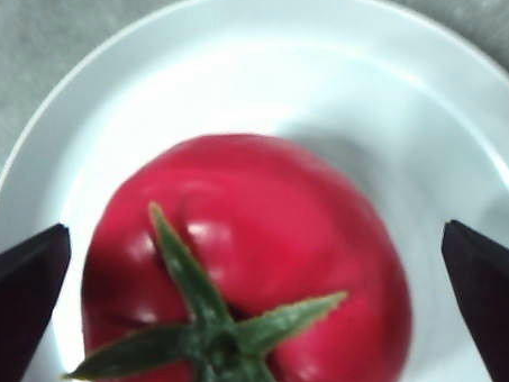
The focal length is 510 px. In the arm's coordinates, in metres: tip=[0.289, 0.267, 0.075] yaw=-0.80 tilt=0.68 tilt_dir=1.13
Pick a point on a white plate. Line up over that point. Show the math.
White plate: pixel (345, 73)
Going straight down, the gripper lands at: (260, 238)
Offset right in the picture ~ 0.019 m
Offset up in the picture ~ 0.054 m
Picture right, in the arm's axes = (cos(yaw), sin(yaw)) = (cos(-0.80), sin(-0.80)) = (0.697, -0.717)
Picture up, in the arm's axes = (-sin(yaw), cos(yaw)) = (0.717, 0.697)
Move = offset right * picture right + offset up * picture up = 0.019 * (0.697, -0.717) + 0.054 * (0.717, 0.697) = (0.052, 0.024) m
Target = tip + move = (0.289, 0.267) + (0.052, 0.024) = (0.341, 0.291) m
Distance to move = sqrt(0.052**2 + 0.024**2) = 0.057 m
Lined up before the move (within 0.02 m)? 0.057 >= 0.02, so no
